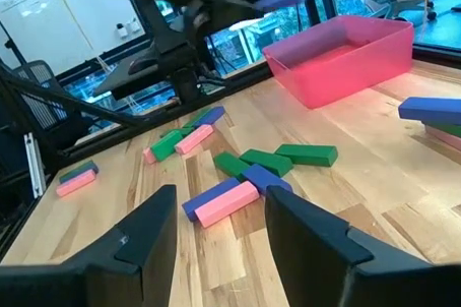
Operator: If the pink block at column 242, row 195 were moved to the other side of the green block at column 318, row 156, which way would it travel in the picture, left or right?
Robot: Right
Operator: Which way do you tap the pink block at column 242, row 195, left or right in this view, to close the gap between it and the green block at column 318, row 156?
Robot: Right
